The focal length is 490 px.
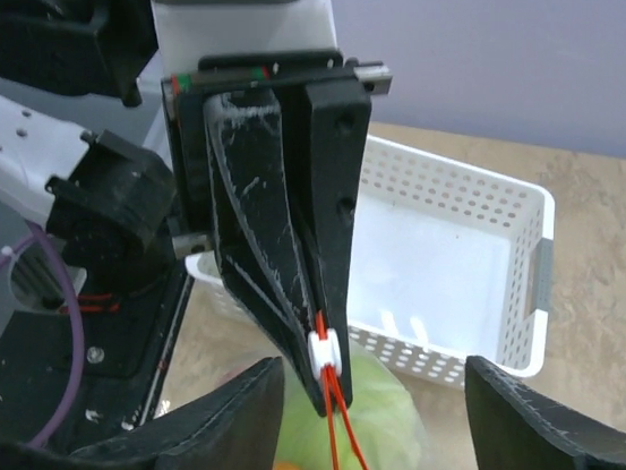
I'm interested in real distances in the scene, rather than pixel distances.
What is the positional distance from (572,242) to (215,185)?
49.5 centimetres

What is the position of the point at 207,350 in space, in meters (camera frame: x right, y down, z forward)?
(-0.093, 0.104, 0.456)

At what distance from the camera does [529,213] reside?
1.600 feet

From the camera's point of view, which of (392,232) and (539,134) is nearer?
(392,232)

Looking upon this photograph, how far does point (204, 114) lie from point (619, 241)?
555mm

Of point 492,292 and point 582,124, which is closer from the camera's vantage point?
point 492,292

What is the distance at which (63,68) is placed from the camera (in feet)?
0.81

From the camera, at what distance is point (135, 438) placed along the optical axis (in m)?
0.08

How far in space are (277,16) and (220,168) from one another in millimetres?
52

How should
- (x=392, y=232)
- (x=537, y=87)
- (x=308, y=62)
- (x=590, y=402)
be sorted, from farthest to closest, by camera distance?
(x=537, y=87) → (x=392, y=232) → (x=590, y=402) → (x=308, y=62)

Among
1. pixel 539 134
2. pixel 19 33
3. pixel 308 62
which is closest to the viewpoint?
pixel 308 62

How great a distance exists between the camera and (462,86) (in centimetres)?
61.0

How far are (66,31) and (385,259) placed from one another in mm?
356

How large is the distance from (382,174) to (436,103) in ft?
0.58

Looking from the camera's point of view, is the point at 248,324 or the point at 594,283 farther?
the point at 594,283

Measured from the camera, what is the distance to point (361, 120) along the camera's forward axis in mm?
166

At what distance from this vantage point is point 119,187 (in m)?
0.38

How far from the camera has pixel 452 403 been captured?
42.7 centimetres

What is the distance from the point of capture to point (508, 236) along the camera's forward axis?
0.53 meters

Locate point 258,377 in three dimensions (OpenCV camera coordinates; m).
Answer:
(-0.012, 0.033, 0.114)

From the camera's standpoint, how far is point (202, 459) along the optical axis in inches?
2.98

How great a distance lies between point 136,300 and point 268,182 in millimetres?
346

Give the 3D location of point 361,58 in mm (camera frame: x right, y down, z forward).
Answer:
(61, -216, 602)
